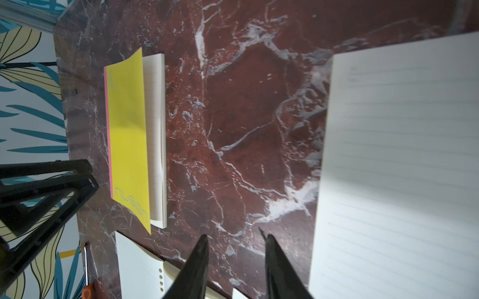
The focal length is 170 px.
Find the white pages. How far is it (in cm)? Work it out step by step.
Pixel: (156, 129)
Edge pixels: (153, 55), (158, 227)
Apparent size = √((158 - 153)² + (227 - 55)²) = 172 px
True size ≈ 21.8 cm
Depth = focal length · true size / apparent size = 170 · 21.8 / 172 = 21.5 cm
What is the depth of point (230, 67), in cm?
15.7
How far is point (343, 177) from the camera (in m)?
0.116
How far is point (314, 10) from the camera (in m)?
0.117
